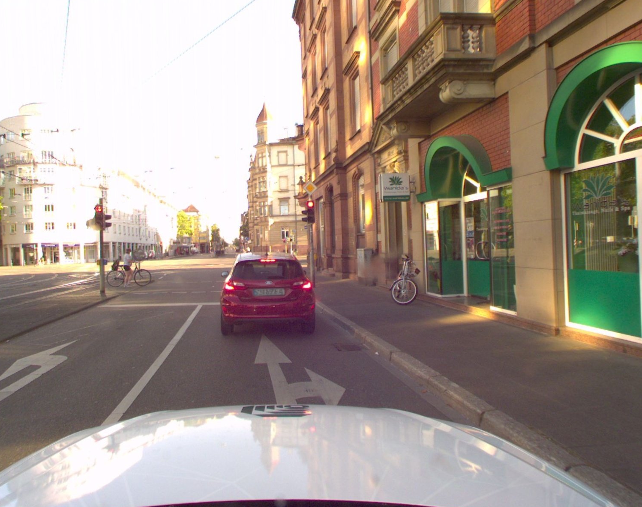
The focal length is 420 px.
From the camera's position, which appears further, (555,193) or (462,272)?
(462,272)

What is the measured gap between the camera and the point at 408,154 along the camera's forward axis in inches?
449

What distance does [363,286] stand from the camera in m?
14.3

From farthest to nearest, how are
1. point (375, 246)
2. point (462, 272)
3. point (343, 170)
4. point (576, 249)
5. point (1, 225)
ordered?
point (1, 225) > point (343, 170) > point (375, 246) > point (462, 272) > point (576, 249)

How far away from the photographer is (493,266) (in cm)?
823

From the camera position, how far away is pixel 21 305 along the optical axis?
1072 cm

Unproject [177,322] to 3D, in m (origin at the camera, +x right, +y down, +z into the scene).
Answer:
(-3.08, 1.44, 8.53)

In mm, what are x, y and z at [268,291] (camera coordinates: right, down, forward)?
(-941, 635, 7015)

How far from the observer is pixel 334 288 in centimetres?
1427

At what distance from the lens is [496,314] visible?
7.84m

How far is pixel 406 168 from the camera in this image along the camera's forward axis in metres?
11.7

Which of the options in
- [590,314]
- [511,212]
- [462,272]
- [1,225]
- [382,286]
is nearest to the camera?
[590,314]

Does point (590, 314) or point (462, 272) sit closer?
point (590, 314)

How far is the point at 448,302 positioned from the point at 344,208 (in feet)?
29.3

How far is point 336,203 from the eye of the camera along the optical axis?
720 inches

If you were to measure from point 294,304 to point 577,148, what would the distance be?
15.3 feet

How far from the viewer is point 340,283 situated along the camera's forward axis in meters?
16.1

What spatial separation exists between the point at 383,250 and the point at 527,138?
7011mm

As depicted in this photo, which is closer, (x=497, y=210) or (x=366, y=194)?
(x=497, y=210)

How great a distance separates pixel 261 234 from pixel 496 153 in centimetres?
6226

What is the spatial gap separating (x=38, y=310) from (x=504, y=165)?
1069 cm

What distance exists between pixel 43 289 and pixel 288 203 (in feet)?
166

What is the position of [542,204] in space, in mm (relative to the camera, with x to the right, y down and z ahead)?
(3255, -726, 6702)
